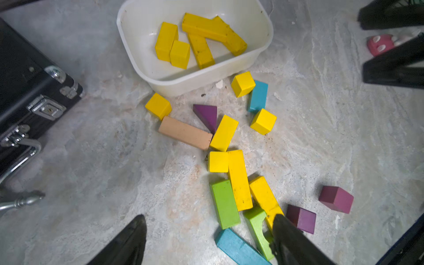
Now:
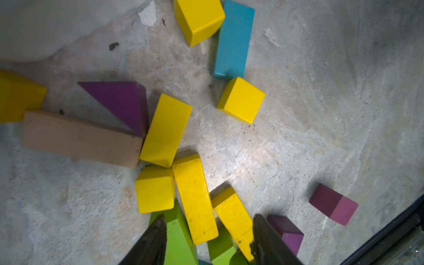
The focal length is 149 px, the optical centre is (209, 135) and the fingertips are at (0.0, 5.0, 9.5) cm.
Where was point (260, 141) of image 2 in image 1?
[276, 148]
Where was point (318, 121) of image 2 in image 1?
[313, 141]
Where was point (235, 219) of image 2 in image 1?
[264, 196]
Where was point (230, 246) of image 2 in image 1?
[262, 211]
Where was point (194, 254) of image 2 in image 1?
[237, 213]
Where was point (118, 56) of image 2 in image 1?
[204, 99]
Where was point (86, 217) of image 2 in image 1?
[170, 180]
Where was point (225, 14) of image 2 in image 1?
[255, 84]
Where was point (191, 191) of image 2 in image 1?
[236, 169]
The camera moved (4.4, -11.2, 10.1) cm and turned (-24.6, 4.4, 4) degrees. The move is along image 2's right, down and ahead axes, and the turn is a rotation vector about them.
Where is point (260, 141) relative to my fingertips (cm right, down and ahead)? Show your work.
Match in image 1: (276, 148)
Lens distortion: small
With the camera's turn undone = (276, 148) rotated by (24.6, -4.4, -4) degrees = (265, 78)
Disparity in y = 78 - 141 = -63 px
Pixels from centre = 78 - 135 = -57 px
Depth = (focal length * move down - pixels from centre * move ahead) / disparity = (149 * (-11.2) - (-57) * 10.1) / (-63) = (-1668.8 - (-575.7)) / (-63) = -1093.1 / (-63) = 17.4 cm
Right of the camera = (x - centre x) * depth / focal length = (260 - 209) * 17.4 / 149 = 6.0 cm
Down from the camera = (y - centre y) * depth / focal length = (141 - 135) * 17.4 / 149 = 0.7 cm
From the fingertips = (right, down, depth) - fingertips = (6.0, 0.7, 17.4) - (0.0, 5.0, 9.5) = (6.0, -4.3, 7.9) cm
If I closed now, would that point be between the fingertips? no
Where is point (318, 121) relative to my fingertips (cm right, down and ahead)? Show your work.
Match in image 1: (313, 141)
Lens distortion: small
With the camera's turn undone = (313, 141) rotated by (24.6, -4.4, -4) degrees = (303, 68)
Disparity in y = 68 - 121 = -53 px
Pixels from centre = 68 - 135 = -67 px
Depth = (focal length * move down - pixels from centre * move ahead) / disparity = (149 * (-11.2) - (-67) * 10.1) / (-53) = (-1668.8 - (-676.7)) / (-53) = -992.1 / (-53) = 18.7 cm
Right of the camera ~ 13.8 cm
Down from the camera ~ -1.6 cm
From the fingertips = (right, down, depth) - fingertips = (13.8, -1.6, 18.7) - (0.0, 5.0, 9.5) = (13.8, -6.6, 9.2) cm
If I closed now, would that point be between the fingertips? no
